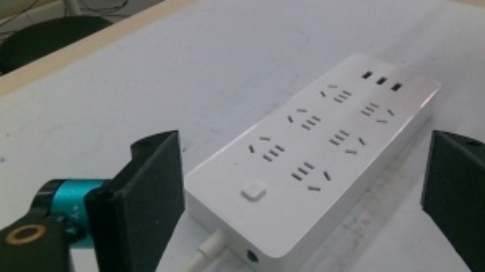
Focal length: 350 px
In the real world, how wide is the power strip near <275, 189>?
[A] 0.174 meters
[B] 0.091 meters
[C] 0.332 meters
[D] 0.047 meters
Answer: B
